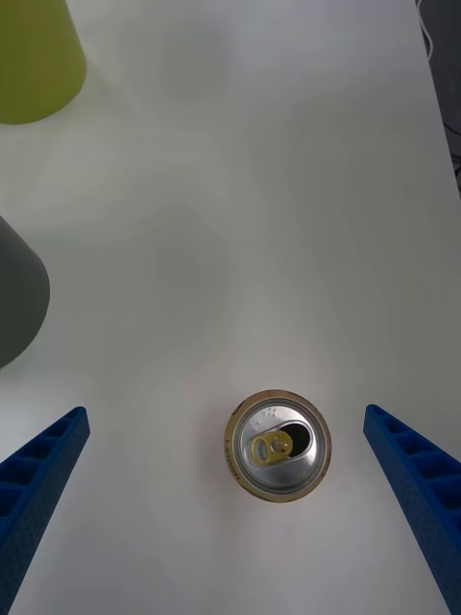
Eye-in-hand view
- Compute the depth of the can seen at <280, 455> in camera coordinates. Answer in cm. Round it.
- 22 centimeters.
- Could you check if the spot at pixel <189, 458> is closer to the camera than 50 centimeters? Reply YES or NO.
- YES.
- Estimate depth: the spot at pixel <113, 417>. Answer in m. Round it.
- 0.35 meters.
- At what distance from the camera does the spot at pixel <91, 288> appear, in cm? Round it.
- 39 centimeters.
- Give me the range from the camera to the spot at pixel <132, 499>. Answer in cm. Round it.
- 33 centimeters.
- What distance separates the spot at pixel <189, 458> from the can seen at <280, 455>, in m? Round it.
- 0.14 meters.
